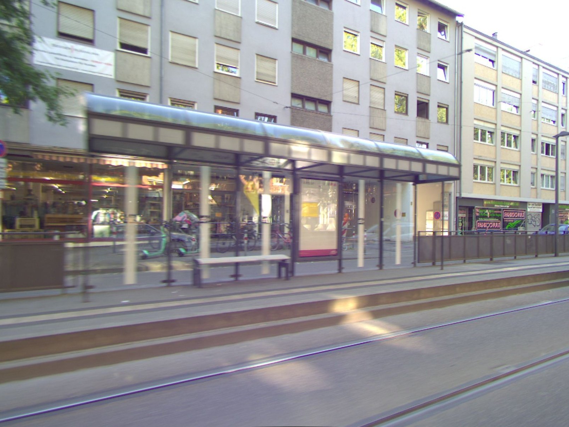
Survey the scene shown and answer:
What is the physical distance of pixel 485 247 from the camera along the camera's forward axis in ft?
37.0

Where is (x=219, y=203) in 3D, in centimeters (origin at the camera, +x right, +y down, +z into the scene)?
(-335, -51, 1841)

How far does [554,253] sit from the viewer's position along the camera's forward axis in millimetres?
12708

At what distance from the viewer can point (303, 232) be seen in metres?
7.97

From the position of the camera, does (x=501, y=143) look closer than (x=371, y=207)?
No

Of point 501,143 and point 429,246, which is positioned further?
point 501,143

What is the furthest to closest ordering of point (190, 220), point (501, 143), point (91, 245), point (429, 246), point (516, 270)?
1. point (501, 143)
2. point (190, 220)
3. point (91, 245)
4. point (429, 246)
5. point (516, 270)

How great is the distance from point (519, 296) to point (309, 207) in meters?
4.56

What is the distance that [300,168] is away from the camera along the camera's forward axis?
307 inches

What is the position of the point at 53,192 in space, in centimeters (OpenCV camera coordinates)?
(-2203, -194, 3431)

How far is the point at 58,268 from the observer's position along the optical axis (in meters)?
5.71

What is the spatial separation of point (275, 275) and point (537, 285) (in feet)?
19.5

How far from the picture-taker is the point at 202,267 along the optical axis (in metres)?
6.75

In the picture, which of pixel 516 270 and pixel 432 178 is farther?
pixel 432 178

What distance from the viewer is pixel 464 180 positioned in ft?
81.2

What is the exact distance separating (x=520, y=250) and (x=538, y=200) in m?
22.9

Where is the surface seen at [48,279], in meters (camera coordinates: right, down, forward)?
(-3.70, 0.99, 5.63)

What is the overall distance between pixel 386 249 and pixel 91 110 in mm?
13839

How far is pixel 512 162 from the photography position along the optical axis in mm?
27979

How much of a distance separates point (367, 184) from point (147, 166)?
1556 centimetres

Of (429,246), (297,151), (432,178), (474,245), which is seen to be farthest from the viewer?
(474,245)

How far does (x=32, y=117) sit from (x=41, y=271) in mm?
10156

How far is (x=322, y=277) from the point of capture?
7118 millimetres
